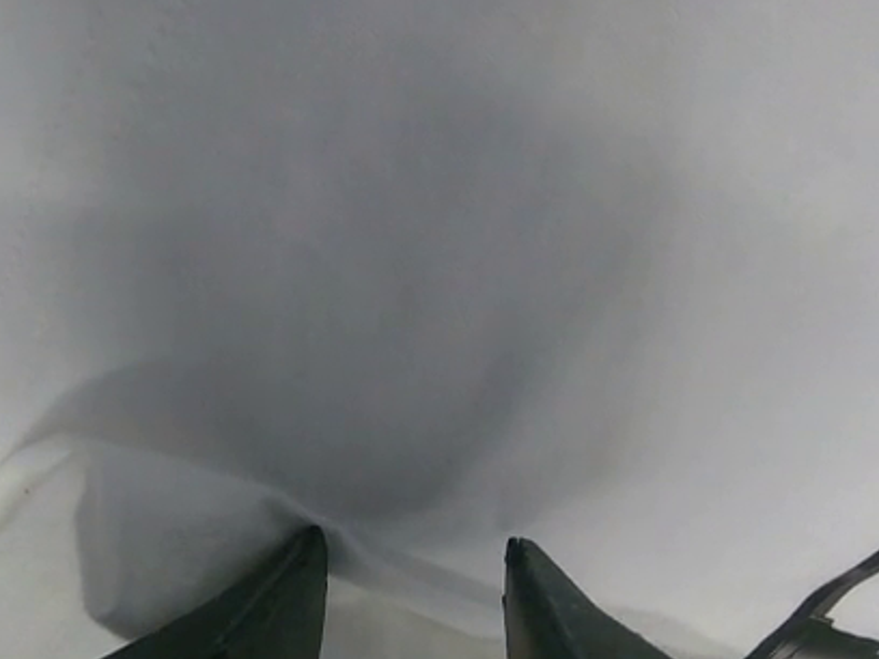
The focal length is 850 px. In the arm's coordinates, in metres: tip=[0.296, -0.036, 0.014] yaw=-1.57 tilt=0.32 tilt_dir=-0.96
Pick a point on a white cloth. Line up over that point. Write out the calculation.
White cloth: at (690, 259)
Spot straight below the gripper: (403, 526)
Error right in the picture ≈ 0.046 m
Error up in the picture ≈ 0.049 m
Picture right, in the arm's axes = (cos(yaw), sin(yaw)) = (cos(-1.57), sin(-1.57)) = (0.001, -1.000)
Picture up, in the arm's axes = (-sin(yaw), cos(yaw)) = (1.000, 0.001)
Move = error right · picture right + error up · picture up = 0.046 · (0.001, -1.000) + 0.049 · (1.000, 0.001) = (0.049, -0.046) m
Goal = tip + move = (0.296, -0.036) + (0.049, -0.046) = (0.345, -0.082) m
Distance to move = √(0.049² + (-0.046)²) = 0.067 m
Lined up before the move (within 0.02 m)? 0.067 ≥ 0.02, so no
